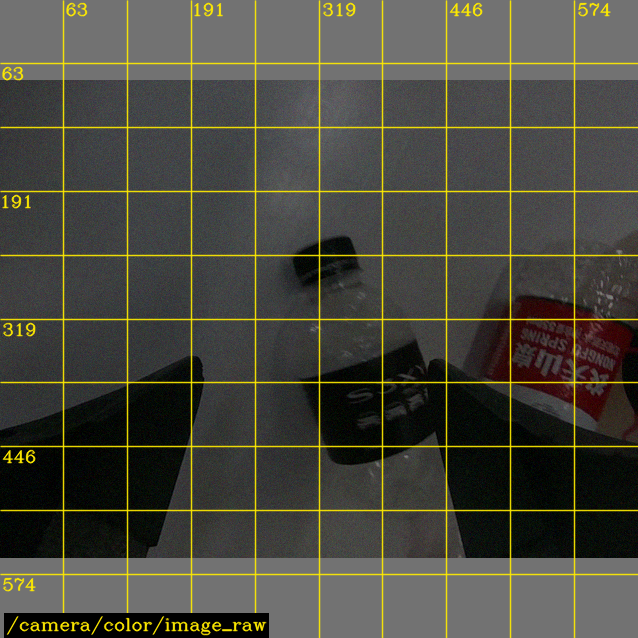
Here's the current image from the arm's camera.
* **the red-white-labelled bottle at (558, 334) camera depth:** 20 cm
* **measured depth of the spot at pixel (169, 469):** 12 cm
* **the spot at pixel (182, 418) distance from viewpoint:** 13 cm
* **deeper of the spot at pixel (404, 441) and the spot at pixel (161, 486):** the spot at pixel (404, 441)
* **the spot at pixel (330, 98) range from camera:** 21 cm
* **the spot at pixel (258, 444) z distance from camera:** 22 cm
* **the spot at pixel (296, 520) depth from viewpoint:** 23 cm
